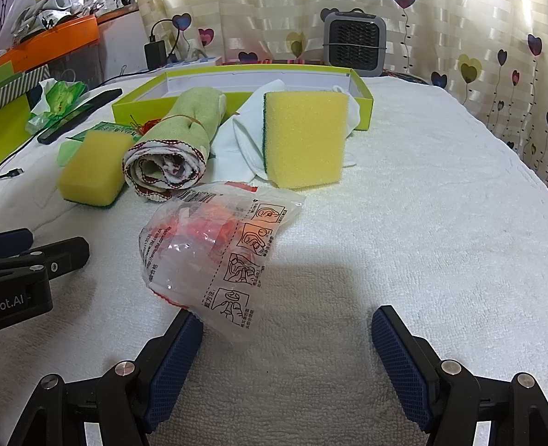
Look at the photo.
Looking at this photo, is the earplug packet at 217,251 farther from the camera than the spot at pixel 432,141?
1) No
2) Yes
1
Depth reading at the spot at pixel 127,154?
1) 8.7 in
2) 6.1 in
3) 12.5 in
2
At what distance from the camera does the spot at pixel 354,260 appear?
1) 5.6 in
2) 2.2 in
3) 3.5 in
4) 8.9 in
1
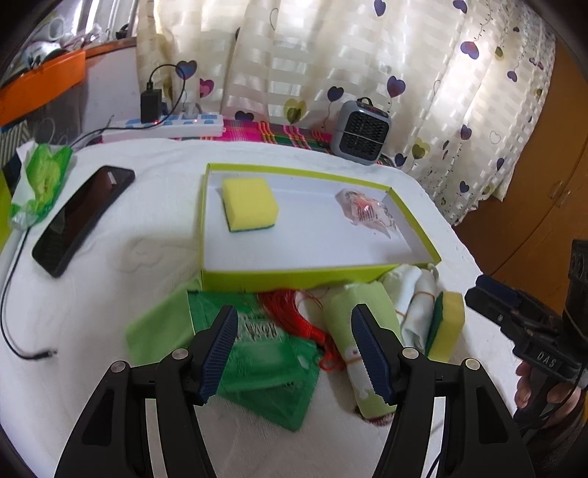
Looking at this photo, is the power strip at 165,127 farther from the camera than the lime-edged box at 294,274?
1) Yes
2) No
1
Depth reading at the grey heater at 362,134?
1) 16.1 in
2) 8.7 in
1
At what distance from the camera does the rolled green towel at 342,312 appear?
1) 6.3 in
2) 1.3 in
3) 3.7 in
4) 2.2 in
1
